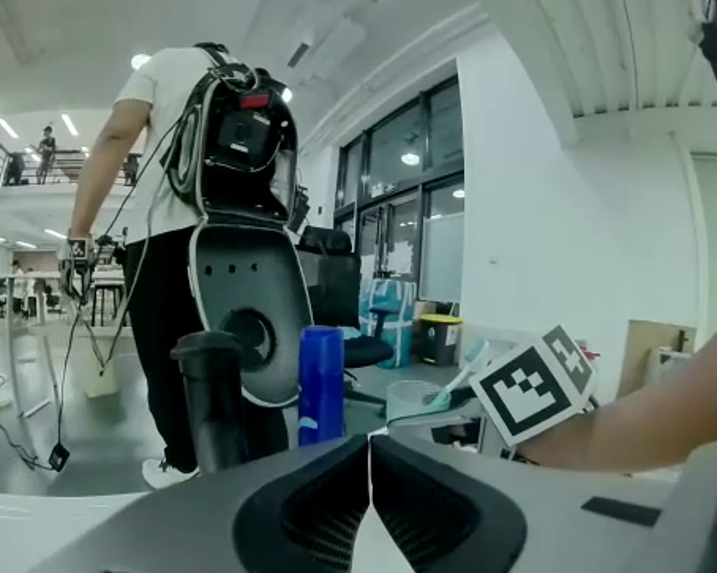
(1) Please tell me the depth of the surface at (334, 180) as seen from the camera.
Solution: Around 5.472 m.
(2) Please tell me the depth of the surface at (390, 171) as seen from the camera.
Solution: Around 4.280 m.
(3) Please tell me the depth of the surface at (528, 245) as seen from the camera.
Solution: Around 2.072 m.
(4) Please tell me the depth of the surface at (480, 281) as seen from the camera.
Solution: Around 2.444 m.
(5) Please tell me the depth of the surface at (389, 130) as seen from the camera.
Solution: Around 4.400 m.
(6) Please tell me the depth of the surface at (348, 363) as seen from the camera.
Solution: Around 1.003 m.
